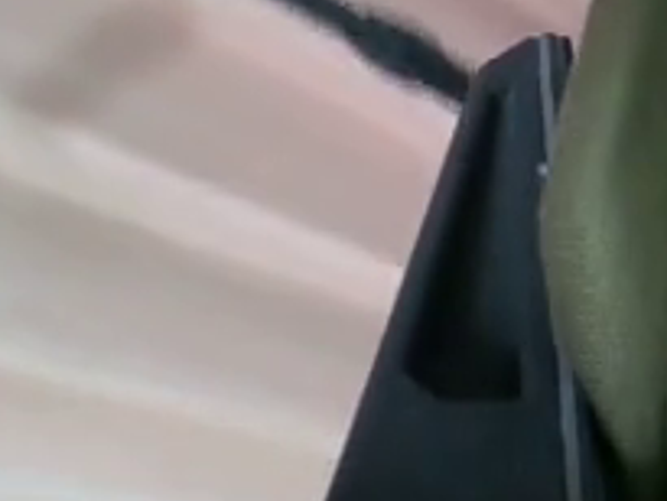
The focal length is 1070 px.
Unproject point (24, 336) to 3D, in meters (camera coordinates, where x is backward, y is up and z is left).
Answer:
(-1.009, -0.071, 0.266)

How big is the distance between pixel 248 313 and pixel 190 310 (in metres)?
0.057

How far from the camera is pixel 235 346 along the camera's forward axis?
107.9cm

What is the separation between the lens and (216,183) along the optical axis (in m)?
0.935

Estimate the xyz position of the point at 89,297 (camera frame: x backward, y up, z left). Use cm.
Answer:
(-100.1, -3.8, 21.1)

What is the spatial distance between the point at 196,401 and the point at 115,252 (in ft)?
0.679

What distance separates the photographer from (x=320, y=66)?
889mm

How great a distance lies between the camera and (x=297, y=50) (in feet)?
2.862

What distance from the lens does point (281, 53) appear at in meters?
0.877

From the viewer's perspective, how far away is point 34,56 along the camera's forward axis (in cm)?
82.7

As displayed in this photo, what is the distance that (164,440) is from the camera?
1.137 metres

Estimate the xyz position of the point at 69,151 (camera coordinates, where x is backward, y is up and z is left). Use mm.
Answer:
(-888, 83, 206)

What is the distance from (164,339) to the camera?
1.051 metres

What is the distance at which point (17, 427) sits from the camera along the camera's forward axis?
3.554ft
